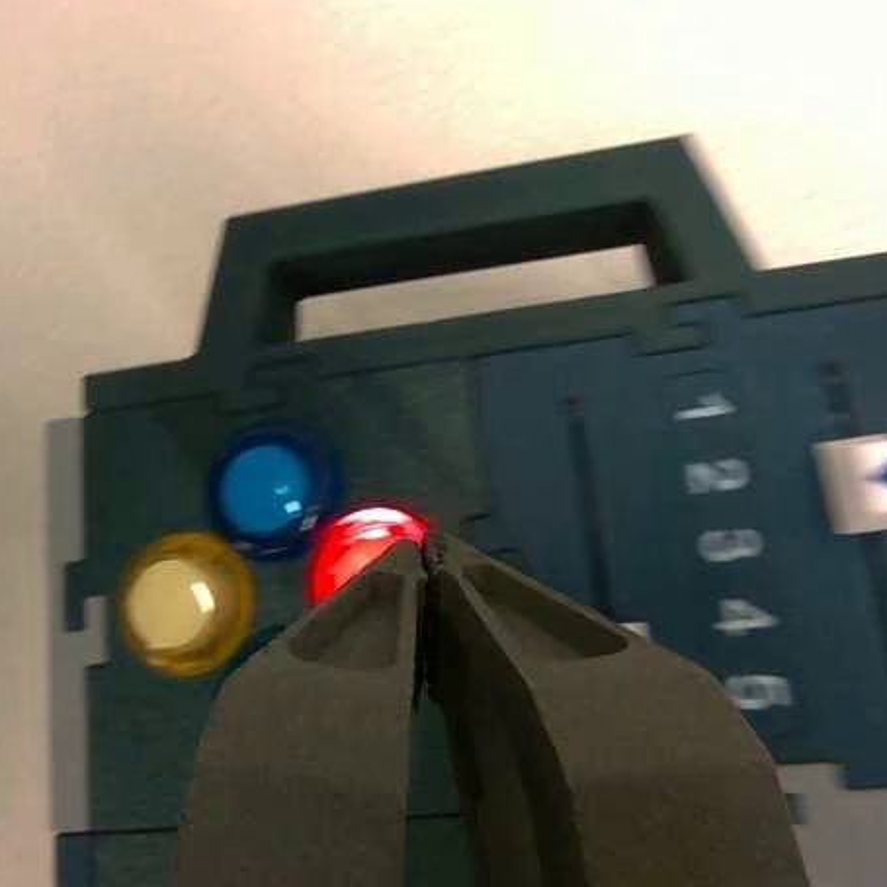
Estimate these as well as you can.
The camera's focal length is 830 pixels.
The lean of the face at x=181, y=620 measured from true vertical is 83 deg.
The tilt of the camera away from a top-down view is 12 deg.
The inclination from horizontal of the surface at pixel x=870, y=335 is 1 deg.
